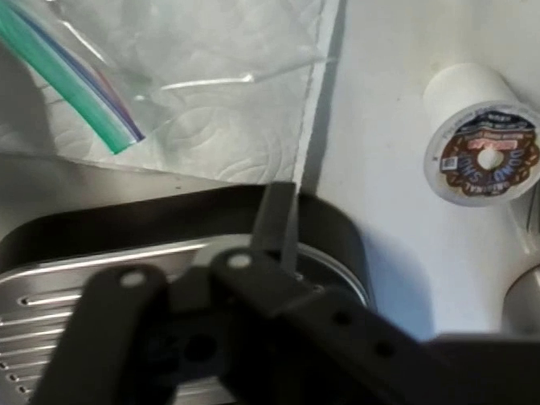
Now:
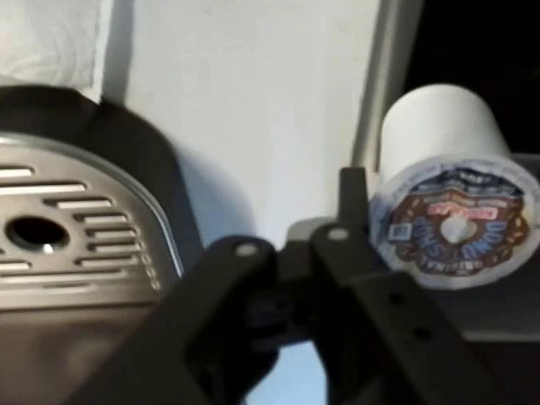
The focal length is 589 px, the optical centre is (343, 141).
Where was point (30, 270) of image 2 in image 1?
hidden
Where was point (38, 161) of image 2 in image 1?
hidden
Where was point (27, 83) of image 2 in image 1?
[235, 184]
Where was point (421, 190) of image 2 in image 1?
moved
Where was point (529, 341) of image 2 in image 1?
on the gripper
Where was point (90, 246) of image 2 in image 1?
hidden
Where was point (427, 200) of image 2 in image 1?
moved
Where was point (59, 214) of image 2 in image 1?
hidden
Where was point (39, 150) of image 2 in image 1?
hidden
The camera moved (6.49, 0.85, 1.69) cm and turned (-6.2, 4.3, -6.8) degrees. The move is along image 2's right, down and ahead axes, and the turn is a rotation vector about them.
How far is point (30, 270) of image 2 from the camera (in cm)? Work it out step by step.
Match in image 1: hidden, so can't triangulate
Estimated depth ≈ 29.4 cm
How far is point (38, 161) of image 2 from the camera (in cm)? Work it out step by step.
Match in image 1: hidden, so can't triangulate
Estimated depth ≈ 24.5 cm
